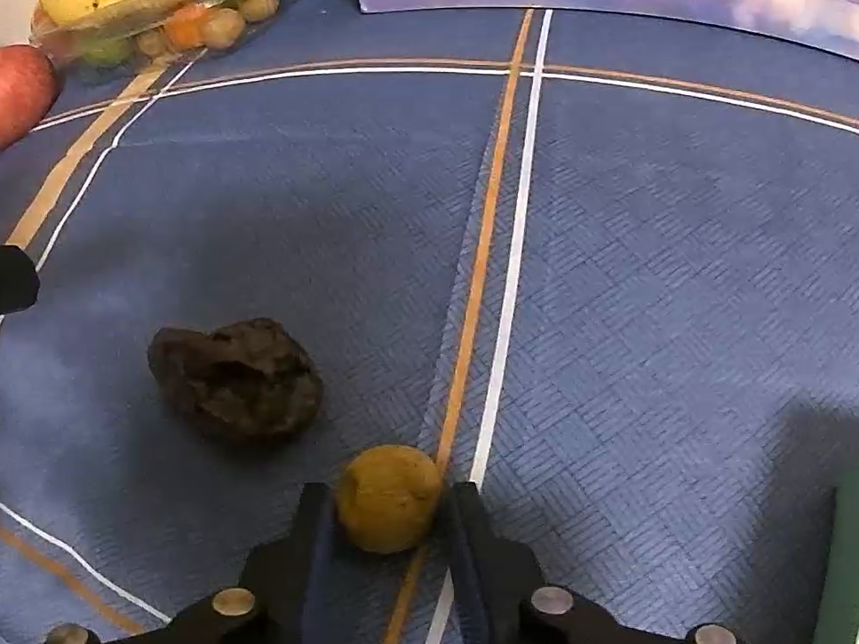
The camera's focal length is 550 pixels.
Side to side, the width of the dark wrinkled fruit at (235, 380) is about 31 millimeters.
Of the dark wrinkled fruit at (235, 380) and the red apple at (2, 96), the more remote from the camera is the red apple.
The camera is separated from the small yellow-brown round fruit at (388, 497) by 114 millimeters.
The estimated depth of the blue plaid tablecloth at (696, 300) from the camera is 132 millimeters.
